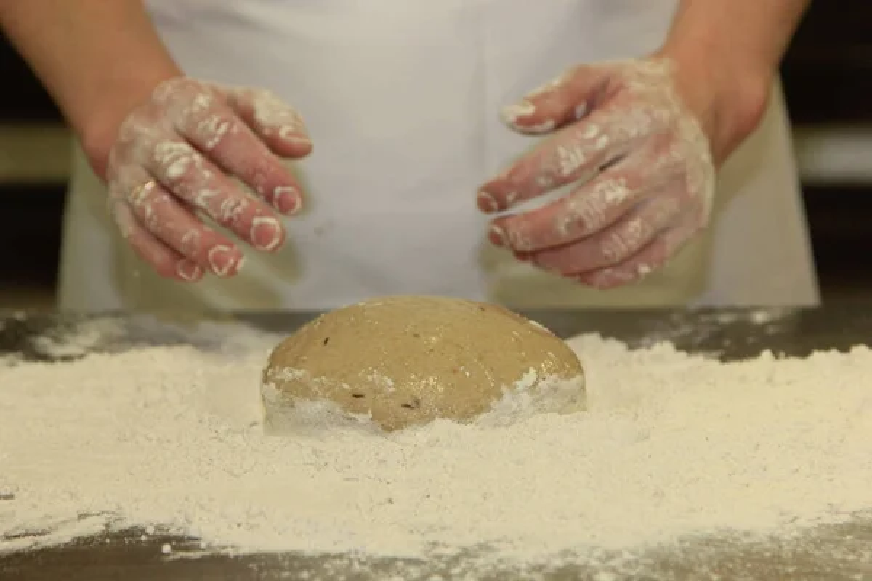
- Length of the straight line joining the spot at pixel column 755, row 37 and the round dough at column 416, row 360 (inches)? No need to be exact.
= 20
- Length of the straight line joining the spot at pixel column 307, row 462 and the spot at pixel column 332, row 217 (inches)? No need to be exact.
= 20
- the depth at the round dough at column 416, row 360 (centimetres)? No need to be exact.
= 119
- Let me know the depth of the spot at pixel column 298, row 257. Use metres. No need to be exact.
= 1.61
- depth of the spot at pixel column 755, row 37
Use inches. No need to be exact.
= 60
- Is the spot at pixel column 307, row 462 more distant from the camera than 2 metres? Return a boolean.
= False
